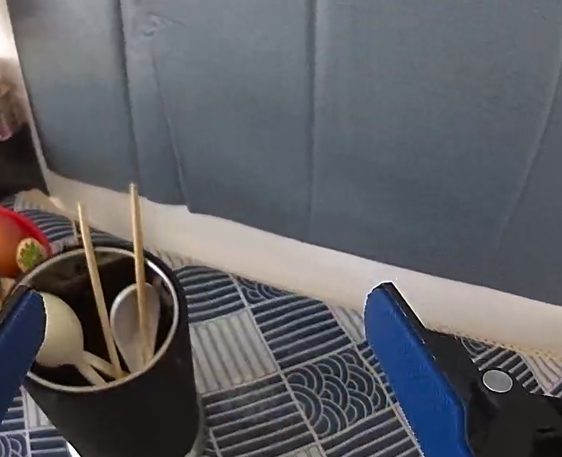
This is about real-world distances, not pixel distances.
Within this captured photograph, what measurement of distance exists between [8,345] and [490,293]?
45.7cm

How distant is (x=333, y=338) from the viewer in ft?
1.322

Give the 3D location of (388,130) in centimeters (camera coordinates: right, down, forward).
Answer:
(9.3, -8.0, 36.2)

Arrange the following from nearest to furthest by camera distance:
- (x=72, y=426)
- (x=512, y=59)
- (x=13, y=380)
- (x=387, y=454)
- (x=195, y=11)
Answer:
(x=13, y=380) < (x=72, y=426) < (x=512, y=59) < (x=387, y=454) < (x=195, y=11)

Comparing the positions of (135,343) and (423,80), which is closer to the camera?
(135,343)

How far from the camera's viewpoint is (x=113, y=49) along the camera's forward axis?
400 mm

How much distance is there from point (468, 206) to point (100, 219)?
0.452 meters

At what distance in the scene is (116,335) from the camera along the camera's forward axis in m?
0.251

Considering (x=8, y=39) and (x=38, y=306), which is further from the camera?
(x=8, y=39)

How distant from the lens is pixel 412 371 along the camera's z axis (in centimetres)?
9.4

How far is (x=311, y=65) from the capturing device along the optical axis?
0.346m

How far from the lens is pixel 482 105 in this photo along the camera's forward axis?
31.8 cm

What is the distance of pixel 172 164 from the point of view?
18.67 inches

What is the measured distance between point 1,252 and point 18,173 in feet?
0.811

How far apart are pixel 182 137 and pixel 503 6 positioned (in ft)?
1.082

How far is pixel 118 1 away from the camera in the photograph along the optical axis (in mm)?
361

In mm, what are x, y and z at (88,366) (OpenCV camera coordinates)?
(-113, 87, 243)

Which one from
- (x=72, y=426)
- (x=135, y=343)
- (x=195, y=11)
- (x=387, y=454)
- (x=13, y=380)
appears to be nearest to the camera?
(x=13, y=380)

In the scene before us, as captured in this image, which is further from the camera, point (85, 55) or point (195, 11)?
point (85, 55)

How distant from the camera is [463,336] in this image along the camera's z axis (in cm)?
40.5

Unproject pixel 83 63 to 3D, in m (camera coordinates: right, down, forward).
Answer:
(-0.213, -0.179, 0.425)

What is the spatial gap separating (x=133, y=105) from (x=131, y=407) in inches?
13.20

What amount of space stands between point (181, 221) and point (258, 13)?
268mm
